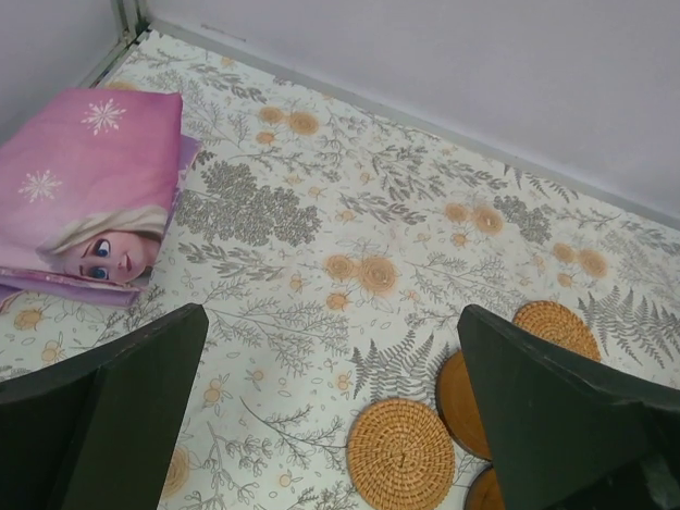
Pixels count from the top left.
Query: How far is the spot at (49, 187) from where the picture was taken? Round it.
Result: 39 centimeters.
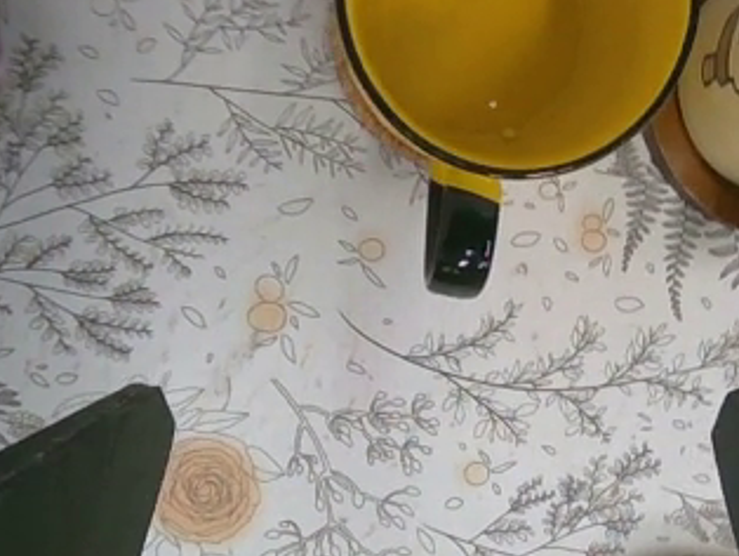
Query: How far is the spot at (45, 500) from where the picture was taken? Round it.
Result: 11 centimeters.
